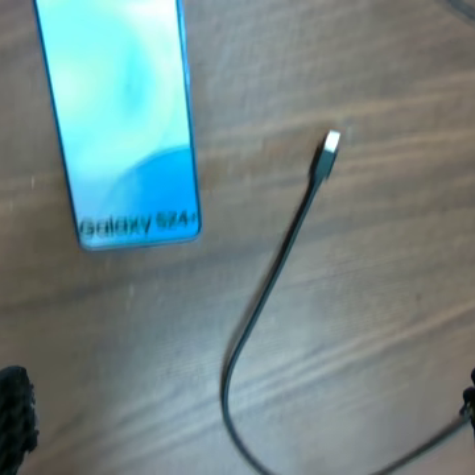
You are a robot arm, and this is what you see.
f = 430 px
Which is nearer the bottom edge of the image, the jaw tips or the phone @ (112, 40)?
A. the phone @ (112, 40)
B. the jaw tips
B. the jaw tips

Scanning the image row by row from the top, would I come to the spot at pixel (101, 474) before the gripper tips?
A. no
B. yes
A. no

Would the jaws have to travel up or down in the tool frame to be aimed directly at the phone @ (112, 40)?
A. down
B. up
B. up

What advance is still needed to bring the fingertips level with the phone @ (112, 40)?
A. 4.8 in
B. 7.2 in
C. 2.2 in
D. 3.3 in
B. 7.2 in

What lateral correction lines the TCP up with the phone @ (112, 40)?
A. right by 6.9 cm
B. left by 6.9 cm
B. left by 6.9 cm

